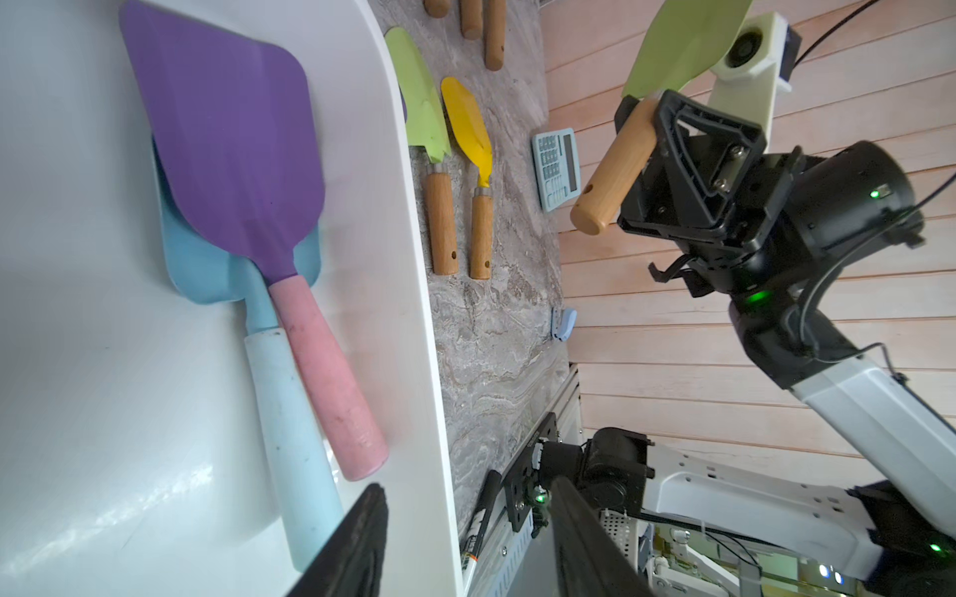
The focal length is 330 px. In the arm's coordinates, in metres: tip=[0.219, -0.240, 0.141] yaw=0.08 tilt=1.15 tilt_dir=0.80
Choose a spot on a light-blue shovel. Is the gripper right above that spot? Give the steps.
Light-blue shovel: pixel (289, 440)
Going straight down, the gripper lands at: (273, 452)
Gap right in the image ≈ 0.004 m
Gap up in the image ≈ 0.004 m
Image right, in the arm's axes = (cos(yaw), sin(yaw)) = (cos(0.08), sin(0.08)) = (0.997, 0.080)
Image up, in the arm's axes = (-sin(yaw), cos(yaw)) = (-0.080, 0.997)
Move = gap right × image right + gap up × image up = 0.004 × (0.997, 0.080) + 0.004 × (-0.080, 0.997) = (0.004, 0.004) m
Goal = tip + move = (0.219, -0.240) + (0.004, 0.004) = (0.223, -0.236) m
Distance to move = √(0.004² + 0.004²) = 0.006 m
Lined up (within 0.02 m)? 0.006 < 0.02, so yes
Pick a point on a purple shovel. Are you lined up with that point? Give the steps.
Purple shovel: pixel (233, 155)
Going straight down, the gripper lands at: (273, 452)
Gap right in the image ≈ -0.027 m
Gap up in the image ≈ 0.120 m
Image right, in the arm's axes = (cos(yaw), sin(yaw)) = (cos(0.08), sin(0.08)) = (0.997, 0.080)
Image up, in the arm's axes = (-sin(yaw), cos(yaw)) = (-0.080, 0.997)
Move = gap right × image right + gap up × image up = -0.027 × (0.997, 0.080) + 0.120 × (-0.080, 0.997) = (-0.037, 0.117) m
Goal = tip + move = (0.219, -0.240) + (-0.037, 0.117) = (0.182, -0.123) m
Distance to move = √((-0.037)² + 0.117²) = 0.123 m
Lined up (within 0.02 m)? 0.123 ≥ 0.02, so no
